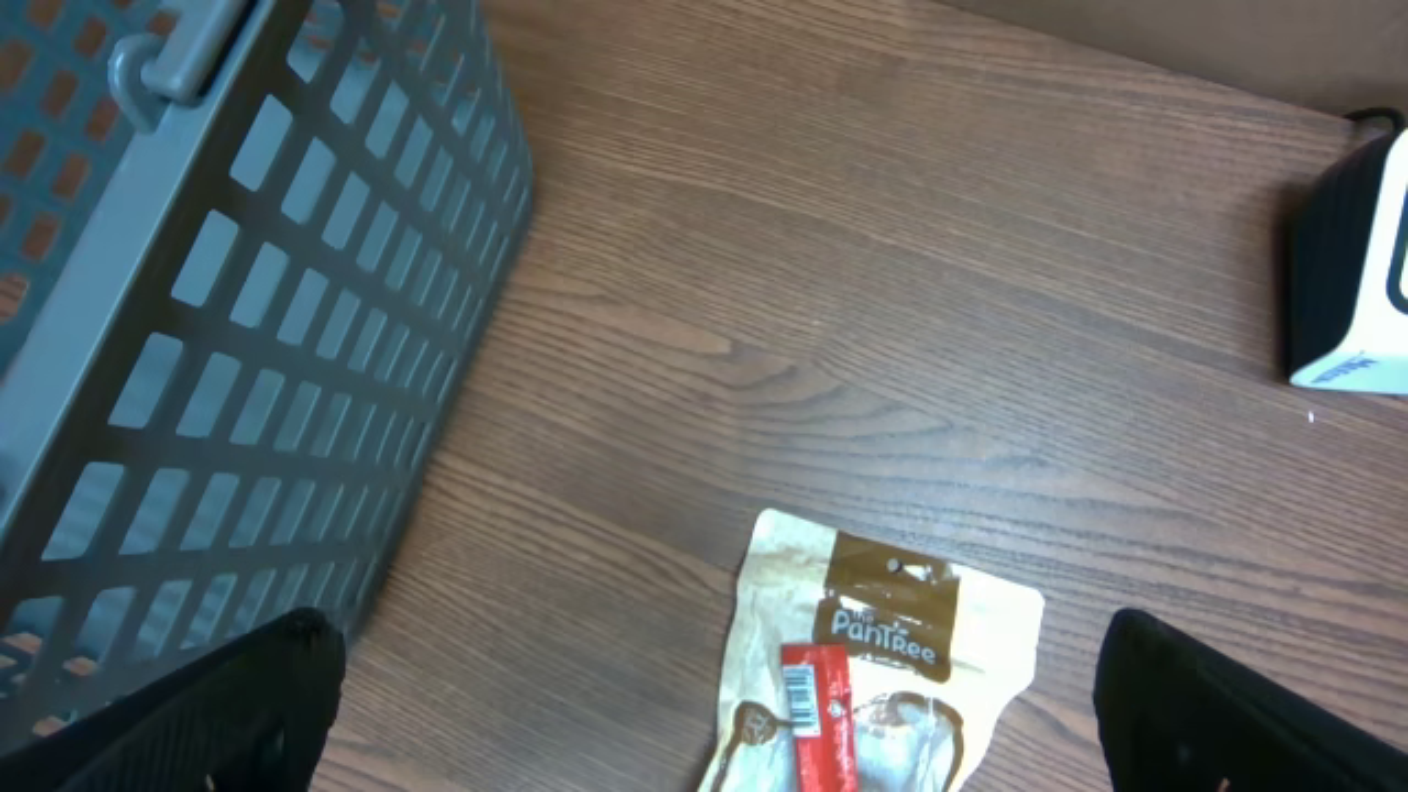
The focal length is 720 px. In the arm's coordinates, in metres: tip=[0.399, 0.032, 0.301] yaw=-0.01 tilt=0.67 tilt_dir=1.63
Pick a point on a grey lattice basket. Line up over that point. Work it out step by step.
Grey lattice basket: at (232, 381)
Where the gripper would land: (734, 573)
Gap right in the picture ≈ -0.150 m
Gap up in the picture ≈ 0.062 m
Picture right, in the arm's axes = (cos(yaw), sin(yaw)) = (cos(-0.01), sin(-0.01)) = (1.000, -0.010)
Picture up, in the arm's axes = (-sin(yaw), cos(yaw)) = (0.010, 1.000)
Move = gap right × picture right + gap up × picture up = -0.150 × (1.000, -0.010) + 0.062 × (0.010, 1.000) = (-0.149, 0.064) m
Target = tip + move = (0.399, 0.032) + (-0.149, 0.064) = (0.250, 0.096) m
Distance to move = √((-0.149)² + 0.064²) = 0.162 m
Lined up before moving (within 0.02 m)? 0.162 ≥ 0.02, so no
